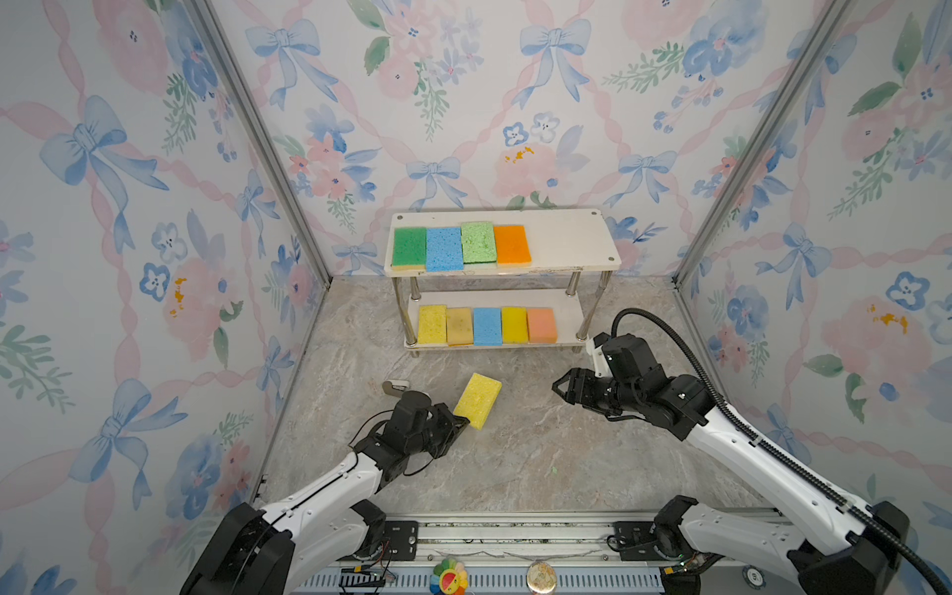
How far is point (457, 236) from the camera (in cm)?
80.7
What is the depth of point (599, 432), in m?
0.906
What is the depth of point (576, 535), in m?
0.774
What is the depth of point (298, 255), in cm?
110.6
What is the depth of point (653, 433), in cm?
90.1
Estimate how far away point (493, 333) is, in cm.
99.7
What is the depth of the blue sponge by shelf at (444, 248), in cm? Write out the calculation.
Actual span ≈ 7.7 cm
Endpoints: (426, 249), (463, 247)
Span in pixels = sqrt((463 - 426)^2 + (249 - 247)^2) = 37 px
Focal length ≈ 370 px
Depth = focal length * actual span / span in pixels = 370 * 7.7 / 37 = 77.0 cm
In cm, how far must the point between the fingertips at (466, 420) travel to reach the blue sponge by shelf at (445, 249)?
38.9
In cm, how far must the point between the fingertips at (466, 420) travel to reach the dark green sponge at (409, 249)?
40.3
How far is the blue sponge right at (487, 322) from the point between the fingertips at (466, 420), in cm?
28.5
